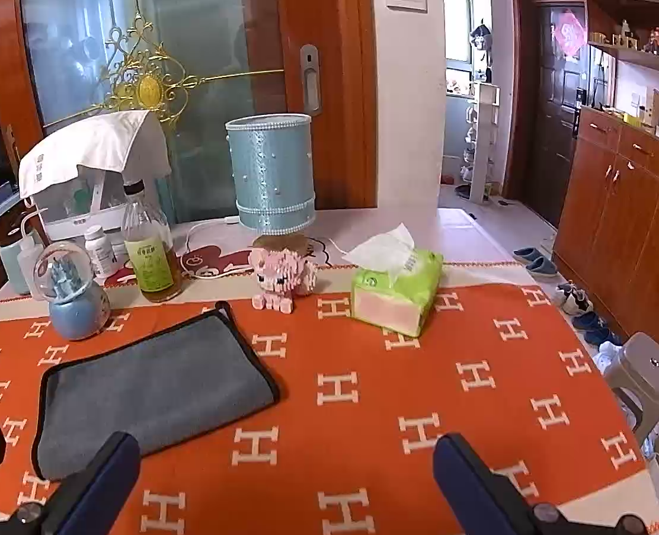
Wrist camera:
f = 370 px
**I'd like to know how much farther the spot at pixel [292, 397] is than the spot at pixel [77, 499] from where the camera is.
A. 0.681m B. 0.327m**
B

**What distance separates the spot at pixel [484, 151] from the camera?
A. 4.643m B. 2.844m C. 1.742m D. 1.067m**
B

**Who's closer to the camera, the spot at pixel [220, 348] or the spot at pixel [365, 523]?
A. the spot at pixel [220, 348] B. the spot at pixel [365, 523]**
B

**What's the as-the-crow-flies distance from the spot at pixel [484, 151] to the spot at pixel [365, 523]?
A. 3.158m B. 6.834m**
A

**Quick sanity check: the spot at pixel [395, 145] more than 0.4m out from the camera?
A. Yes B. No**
A

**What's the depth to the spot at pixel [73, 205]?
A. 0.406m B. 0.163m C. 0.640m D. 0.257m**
C

